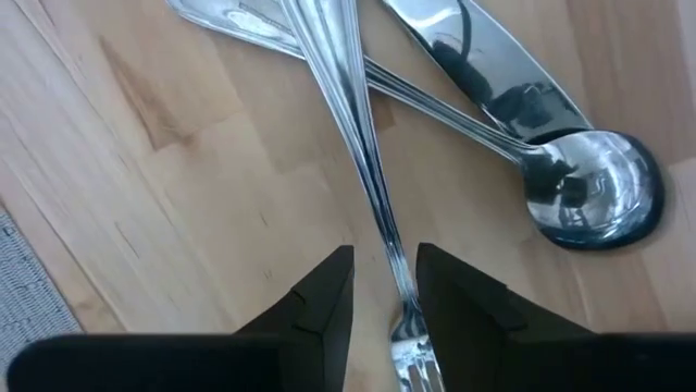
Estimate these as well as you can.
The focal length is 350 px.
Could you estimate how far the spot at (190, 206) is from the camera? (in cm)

12.8 centimeters

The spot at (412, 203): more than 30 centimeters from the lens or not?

no

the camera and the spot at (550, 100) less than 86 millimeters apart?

no

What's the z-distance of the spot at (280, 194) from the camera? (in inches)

4.9 inches

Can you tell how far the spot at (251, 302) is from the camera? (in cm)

13.8 centimeters

